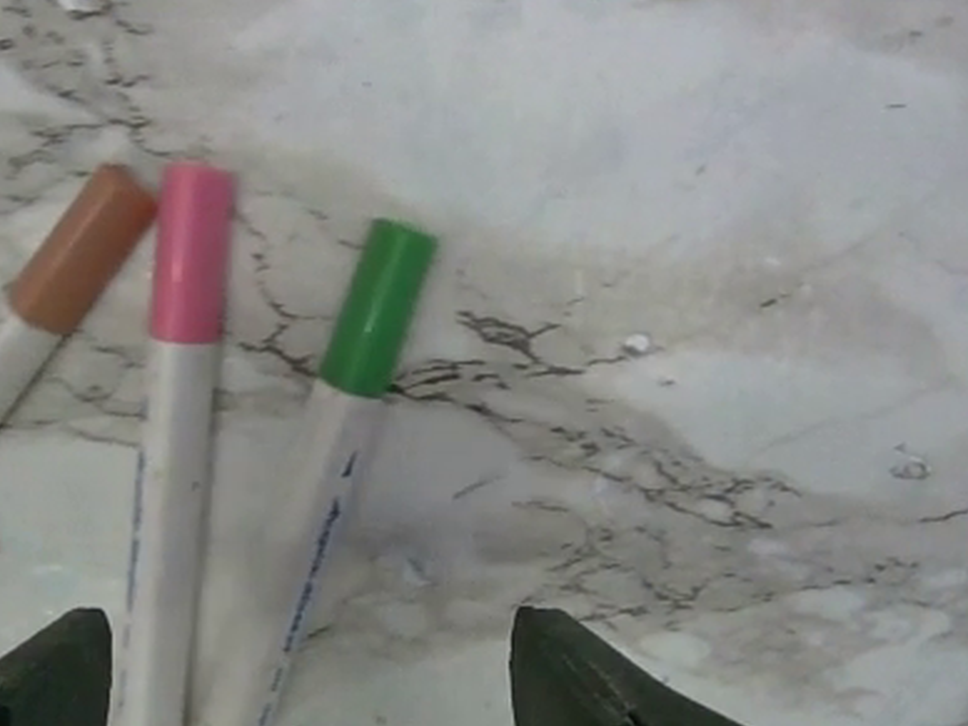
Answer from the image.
Would shoving the pink cap at column 198, row 190 leftward bring it closer to the middle of the picture? -> No
Which way, right or left, is the correct direction to pan the camera to centre the pink cap at column 198, row 190? -> Left
